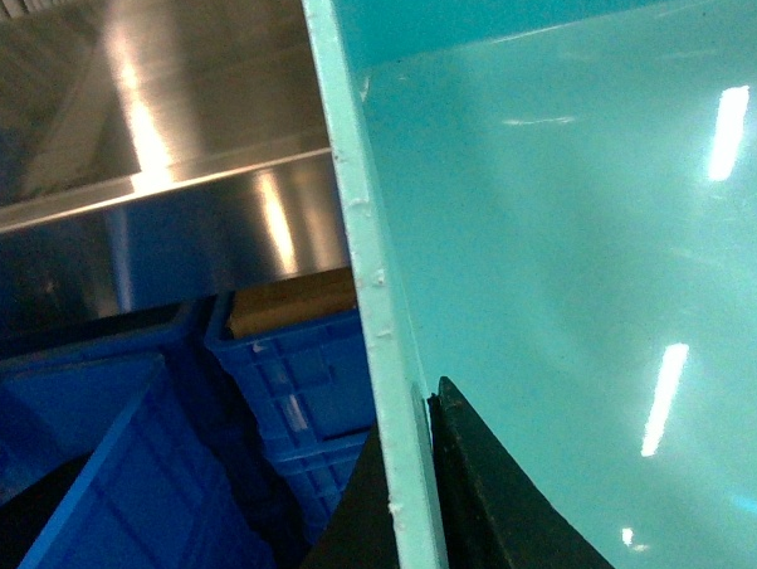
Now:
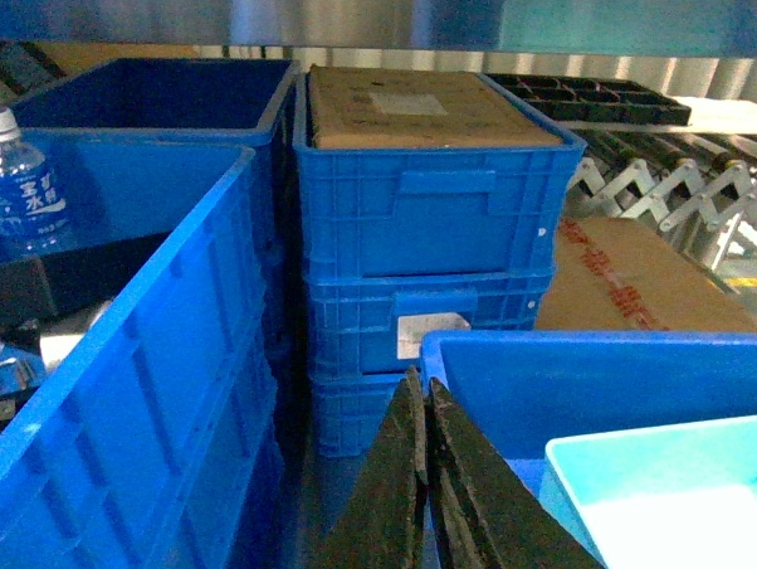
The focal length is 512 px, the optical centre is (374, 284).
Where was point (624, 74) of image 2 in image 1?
hidden
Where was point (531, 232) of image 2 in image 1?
hidden
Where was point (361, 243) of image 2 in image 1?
[309, 412]
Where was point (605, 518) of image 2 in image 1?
out of view
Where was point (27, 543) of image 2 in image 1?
out of view
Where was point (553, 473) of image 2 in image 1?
out of view
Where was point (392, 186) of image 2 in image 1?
[321, 355]
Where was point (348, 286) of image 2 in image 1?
[309, 456]
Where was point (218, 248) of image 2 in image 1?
[121, 504]
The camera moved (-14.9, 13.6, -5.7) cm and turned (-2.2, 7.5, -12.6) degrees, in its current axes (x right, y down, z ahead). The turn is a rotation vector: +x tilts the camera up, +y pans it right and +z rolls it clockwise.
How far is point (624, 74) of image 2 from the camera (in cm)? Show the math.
In image 1: hidden, so can't triangulate
Estimated depth ≈ 159.2 cm
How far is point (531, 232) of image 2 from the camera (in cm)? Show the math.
In image 1: hidden, so can't triangulate
Estimated depth ≈ 60.9 cm
